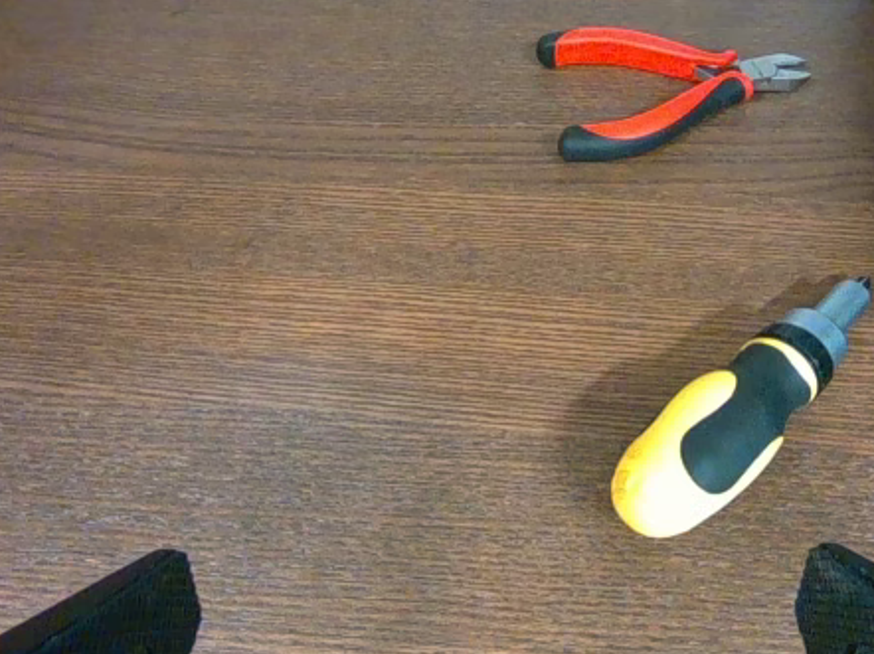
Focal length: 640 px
sideways offset of the screwdriver near (708, 443) from fingertips	right: 5 centimeters
the pliers near (730, 78) side-to-side offset from the gripper axis	right: 9 centimeters
Tool tip up/down in camera frame to the pliers near (730, 78)	up
the pliers near (730, 78) forward offset from fingertips along the gripper's axis	20 centimeters
fingertips to the screwdriver near (708, 443) along approach axis	7 centimeters
